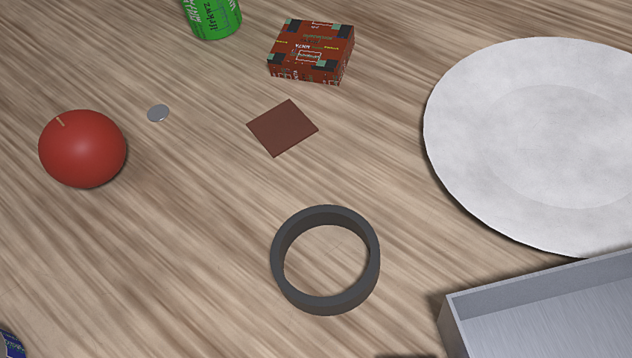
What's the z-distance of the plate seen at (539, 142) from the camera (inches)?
18.0 in

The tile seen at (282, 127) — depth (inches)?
19.8 in

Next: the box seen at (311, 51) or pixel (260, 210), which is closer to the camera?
pixel (260, 210)

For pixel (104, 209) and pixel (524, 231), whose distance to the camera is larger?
pixel (104, 209)

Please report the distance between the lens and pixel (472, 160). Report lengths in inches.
17.6 in

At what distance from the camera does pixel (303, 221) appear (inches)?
16.5 in

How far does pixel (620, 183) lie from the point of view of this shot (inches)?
16.6 in

